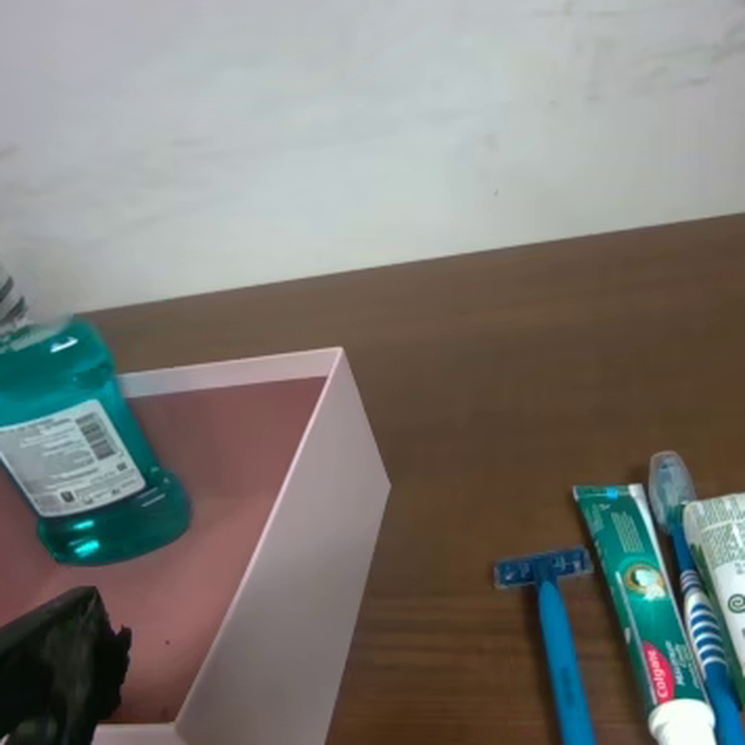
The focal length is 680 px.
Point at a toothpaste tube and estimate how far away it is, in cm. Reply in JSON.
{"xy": [681, 720], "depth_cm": 21.9}
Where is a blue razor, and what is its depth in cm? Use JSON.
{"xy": [536, 572], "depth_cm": 29.6}
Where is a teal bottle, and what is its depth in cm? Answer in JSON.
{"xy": [26, 386], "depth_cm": 29.2}
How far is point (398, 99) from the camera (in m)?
0.56
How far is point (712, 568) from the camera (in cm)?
25.7
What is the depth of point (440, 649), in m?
0.29
